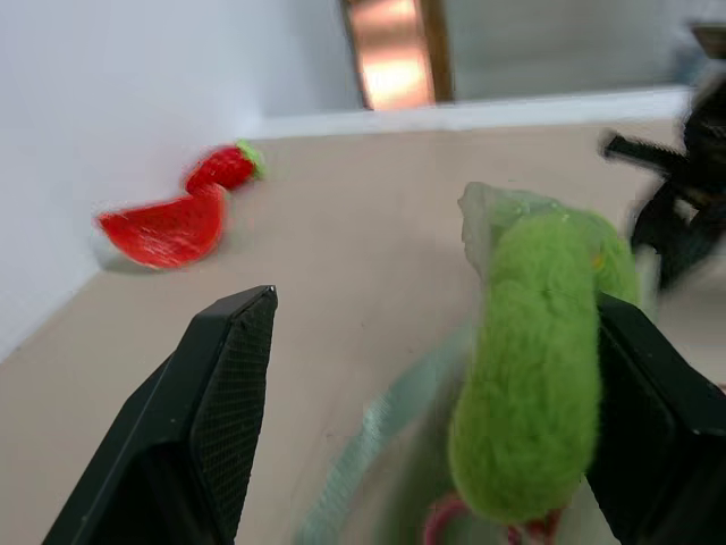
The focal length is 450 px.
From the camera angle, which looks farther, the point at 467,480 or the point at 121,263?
the point at 121,263

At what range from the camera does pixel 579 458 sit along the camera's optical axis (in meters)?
0.06

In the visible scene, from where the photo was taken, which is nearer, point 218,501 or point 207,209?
point 218,501

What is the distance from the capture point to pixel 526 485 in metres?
0.06

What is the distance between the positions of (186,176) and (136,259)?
157 millimetres

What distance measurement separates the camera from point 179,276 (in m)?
0.49

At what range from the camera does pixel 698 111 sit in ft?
0.60

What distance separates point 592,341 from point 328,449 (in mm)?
253

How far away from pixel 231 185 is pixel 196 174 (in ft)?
0.15

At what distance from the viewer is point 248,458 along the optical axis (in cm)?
7.8

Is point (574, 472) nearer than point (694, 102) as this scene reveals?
Yes

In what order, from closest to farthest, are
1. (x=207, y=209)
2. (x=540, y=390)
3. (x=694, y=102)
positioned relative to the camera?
(x=540, y=390) < (x=694, y=102) < (x=207, y=209)

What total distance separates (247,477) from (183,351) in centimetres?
2.6

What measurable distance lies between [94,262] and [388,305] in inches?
14.91

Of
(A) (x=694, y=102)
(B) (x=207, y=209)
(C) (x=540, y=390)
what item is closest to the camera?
(C) (x=540, y=390)

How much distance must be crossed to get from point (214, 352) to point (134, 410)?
0.01m

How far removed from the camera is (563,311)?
6.9cm

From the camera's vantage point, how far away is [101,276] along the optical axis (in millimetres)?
525

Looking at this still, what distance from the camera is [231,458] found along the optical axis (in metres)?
0.07

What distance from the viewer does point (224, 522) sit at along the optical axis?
6.7 centimetres

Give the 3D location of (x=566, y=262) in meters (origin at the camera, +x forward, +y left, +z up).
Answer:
(0.075, -0.034, 0.002)

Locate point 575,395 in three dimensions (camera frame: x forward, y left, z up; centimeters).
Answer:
(6.3, -3.0, -1.7)

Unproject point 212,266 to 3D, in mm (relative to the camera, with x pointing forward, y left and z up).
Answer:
(489, 168, 10)
